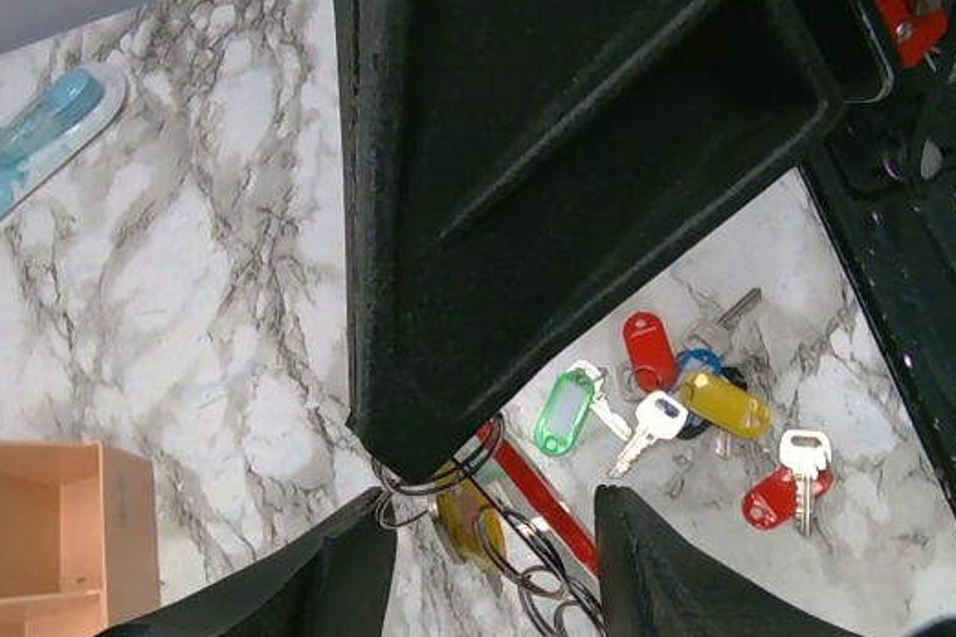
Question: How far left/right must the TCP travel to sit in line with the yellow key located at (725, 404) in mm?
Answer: right: 109

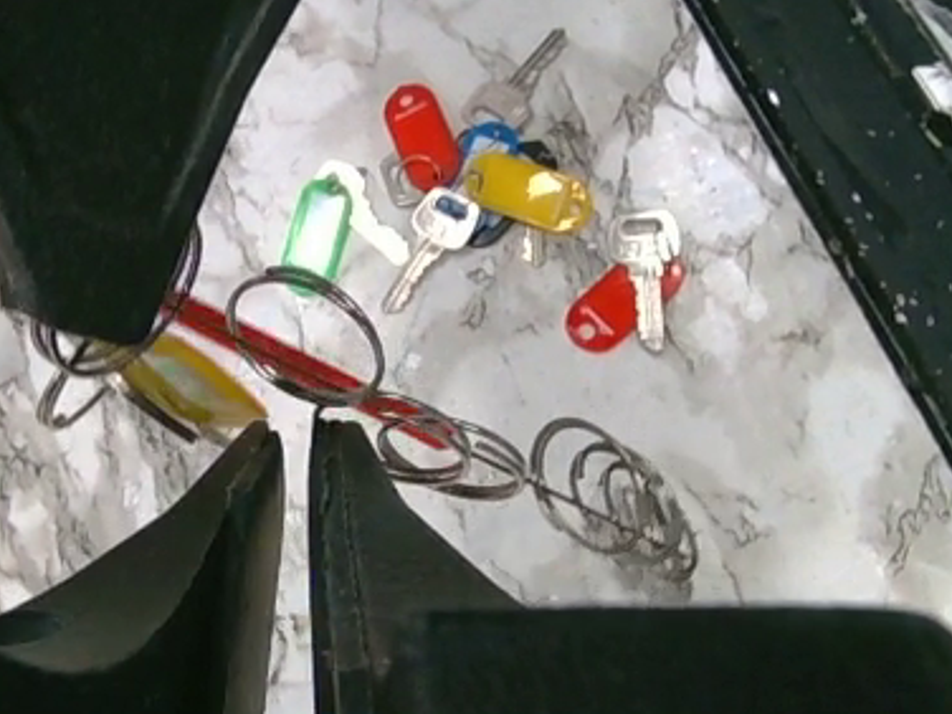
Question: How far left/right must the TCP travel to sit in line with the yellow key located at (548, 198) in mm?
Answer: right: 84

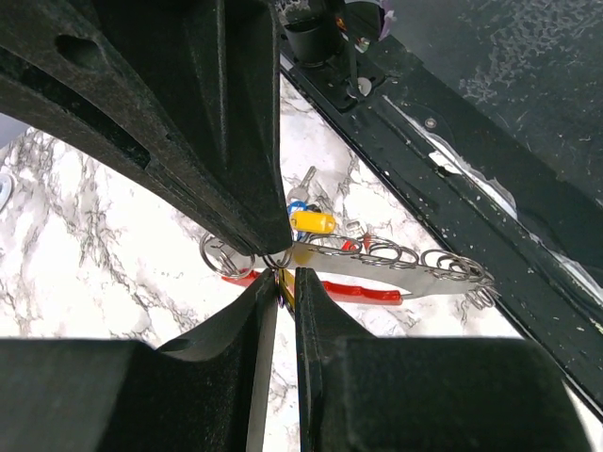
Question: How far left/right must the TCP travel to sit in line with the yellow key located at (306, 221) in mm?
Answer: right: 11

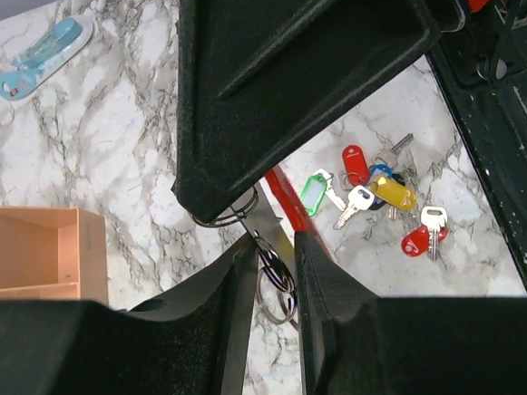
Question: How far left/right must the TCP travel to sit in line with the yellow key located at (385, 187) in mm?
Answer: right: 102

